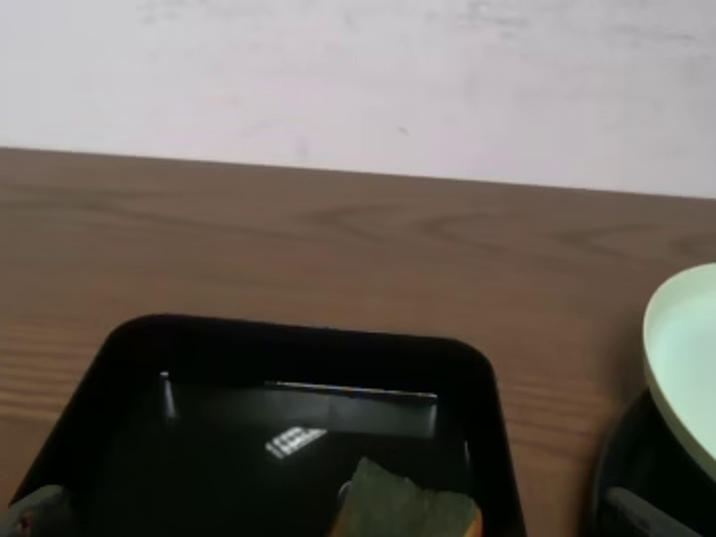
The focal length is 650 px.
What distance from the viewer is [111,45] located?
1.842 feet

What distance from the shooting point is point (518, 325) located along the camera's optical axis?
1.388 ft

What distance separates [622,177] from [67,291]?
1.569 feet

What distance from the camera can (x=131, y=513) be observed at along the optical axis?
0.274m

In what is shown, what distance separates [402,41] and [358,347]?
1.022 ft

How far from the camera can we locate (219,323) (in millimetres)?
333

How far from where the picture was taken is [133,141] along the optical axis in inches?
23.94

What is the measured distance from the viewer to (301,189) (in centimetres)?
58.0

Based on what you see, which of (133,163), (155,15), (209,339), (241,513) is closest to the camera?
(241,513)

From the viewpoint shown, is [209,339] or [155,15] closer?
[209,339]

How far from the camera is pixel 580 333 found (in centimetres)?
41.9

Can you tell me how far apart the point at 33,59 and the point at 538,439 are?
52.6 centimetres

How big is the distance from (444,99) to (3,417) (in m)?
0.419

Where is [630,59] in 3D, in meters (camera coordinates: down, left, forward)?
(-0.171, -0.223, 0.546)

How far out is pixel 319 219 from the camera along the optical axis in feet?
1.744

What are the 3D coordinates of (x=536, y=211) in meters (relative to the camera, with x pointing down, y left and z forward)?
(-0.049, -0.154, 0.574)

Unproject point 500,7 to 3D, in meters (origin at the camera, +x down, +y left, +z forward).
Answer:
(-0.207, -0.112, 0.527)

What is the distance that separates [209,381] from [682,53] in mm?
460

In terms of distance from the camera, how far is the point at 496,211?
56.9 centimetres

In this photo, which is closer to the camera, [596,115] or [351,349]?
[351,349]

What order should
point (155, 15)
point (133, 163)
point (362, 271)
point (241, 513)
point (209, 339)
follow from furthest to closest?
point (133, 163), point (155, 15), point (362, 271), point (209, 339), point (241, 513)

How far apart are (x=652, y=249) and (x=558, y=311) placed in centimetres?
13.7
